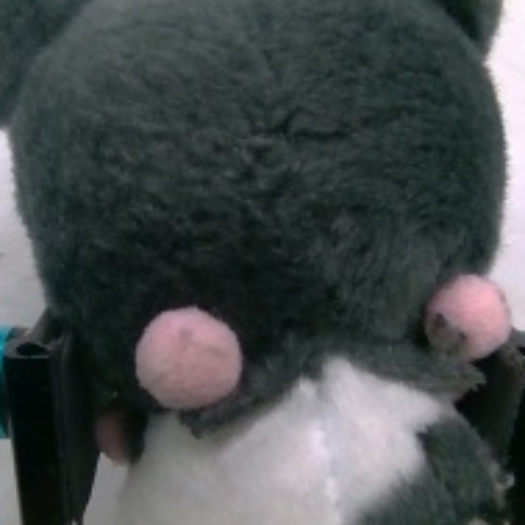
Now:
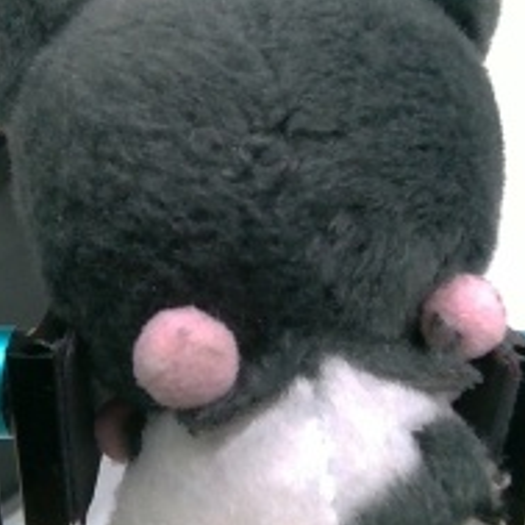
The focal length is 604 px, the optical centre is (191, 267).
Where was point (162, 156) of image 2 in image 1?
moved
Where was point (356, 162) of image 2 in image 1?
moved
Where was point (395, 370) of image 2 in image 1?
moved
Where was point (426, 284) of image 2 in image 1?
moved
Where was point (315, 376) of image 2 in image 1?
moved
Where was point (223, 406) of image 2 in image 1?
moved
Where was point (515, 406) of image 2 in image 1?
on the gripper
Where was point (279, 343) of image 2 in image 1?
moved
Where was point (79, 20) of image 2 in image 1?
moved
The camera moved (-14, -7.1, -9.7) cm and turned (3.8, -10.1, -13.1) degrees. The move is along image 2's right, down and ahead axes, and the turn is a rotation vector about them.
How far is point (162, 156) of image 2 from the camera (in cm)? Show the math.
Same point in image 1: it moved, so can't triangulate
Estimated depth ≈ 6.5 cm
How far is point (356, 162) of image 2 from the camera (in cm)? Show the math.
Same point in image 1: it moved, so can't triangulate
Estimated depth ≈ 6.6 cm
